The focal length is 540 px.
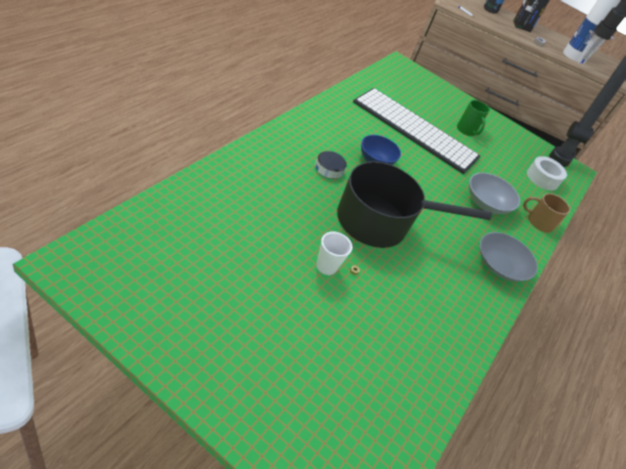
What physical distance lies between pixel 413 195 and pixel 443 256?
0.577 feet

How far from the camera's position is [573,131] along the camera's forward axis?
1771 millimetres

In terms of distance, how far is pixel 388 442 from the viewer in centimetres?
101.8

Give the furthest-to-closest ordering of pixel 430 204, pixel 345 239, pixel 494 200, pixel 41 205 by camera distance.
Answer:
1. pixel 41 205
2. pixel 494 200
3. pixel 430 204
4. pixel 345 239

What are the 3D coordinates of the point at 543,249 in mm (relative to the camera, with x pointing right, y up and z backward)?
(653, -43, -1529)

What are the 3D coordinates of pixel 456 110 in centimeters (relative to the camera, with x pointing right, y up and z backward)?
(51.2, 44.2, -192.7)

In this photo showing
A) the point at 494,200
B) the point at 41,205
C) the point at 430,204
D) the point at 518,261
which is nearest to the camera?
the point at 430,204

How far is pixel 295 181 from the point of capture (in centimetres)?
144.5

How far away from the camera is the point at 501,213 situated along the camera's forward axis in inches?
60.51

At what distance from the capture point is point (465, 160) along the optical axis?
1.696 m

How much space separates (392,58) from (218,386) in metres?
1.514

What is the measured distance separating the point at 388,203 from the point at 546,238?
19.18 inches

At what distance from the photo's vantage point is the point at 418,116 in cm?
179.8

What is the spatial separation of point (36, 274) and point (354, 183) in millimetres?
778

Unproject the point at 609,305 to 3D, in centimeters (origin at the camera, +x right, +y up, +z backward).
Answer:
(130.5, -31.2, -237.3)

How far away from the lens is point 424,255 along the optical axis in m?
1.385

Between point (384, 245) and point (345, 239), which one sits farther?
point (384, 245)

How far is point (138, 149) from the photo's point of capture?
2243 mm

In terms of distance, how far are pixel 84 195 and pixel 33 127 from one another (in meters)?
0.431

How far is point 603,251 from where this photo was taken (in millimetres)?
2625

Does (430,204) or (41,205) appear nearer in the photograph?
(430,204)

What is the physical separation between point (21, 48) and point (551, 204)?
2.363 meters

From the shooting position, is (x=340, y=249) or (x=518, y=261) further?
(x=518, y=261)
